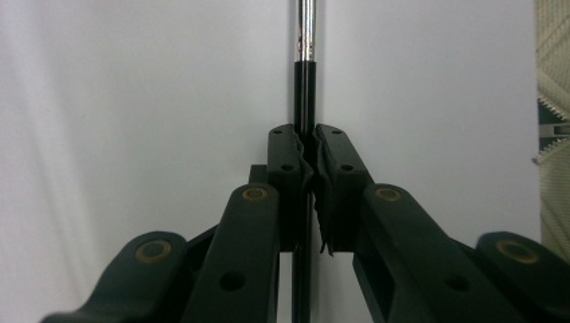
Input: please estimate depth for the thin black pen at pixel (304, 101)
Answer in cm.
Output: 10.7 cm
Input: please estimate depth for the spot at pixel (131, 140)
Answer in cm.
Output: 11.0 cm
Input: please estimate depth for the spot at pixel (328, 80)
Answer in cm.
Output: 10.8 cm
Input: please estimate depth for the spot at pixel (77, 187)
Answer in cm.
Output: 11.2 cm
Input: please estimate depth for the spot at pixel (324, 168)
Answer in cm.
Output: 8.9 cm
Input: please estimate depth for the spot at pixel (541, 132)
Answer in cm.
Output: 11.3 cm
